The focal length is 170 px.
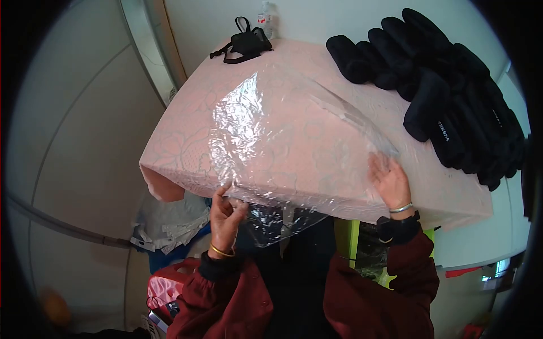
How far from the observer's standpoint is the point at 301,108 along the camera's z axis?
1.516 feet

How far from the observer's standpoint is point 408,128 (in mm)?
437

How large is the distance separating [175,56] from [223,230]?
1.11 meters

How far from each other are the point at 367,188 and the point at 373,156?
0.08 meters

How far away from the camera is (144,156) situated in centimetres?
38.9

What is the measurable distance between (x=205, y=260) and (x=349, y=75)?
71.0cm

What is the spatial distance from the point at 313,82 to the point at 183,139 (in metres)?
0.45

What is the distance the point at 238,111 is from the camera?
288mm

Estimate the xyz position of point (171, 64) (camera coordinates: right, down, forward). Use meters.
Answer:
(-0.670, -0.762, 0.845)

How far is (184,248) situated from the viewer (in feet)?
2.96

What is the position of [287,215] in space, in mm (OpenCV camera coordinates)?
(35, 78, 345)

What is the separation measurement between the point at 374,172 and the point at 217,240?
1.247ft

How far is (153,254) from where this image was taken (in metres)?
0.84

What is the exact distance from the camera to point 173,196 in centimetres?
55.8

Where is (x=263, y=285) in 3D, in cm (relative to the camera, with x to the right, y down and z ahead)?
(-1.4, 21.2, 29.2)

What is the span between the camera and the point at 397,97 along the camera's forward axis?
0.53 meters

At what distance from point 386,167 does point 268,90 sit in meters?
0.40

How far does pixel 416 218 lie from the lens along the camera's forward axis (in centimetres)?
27.4
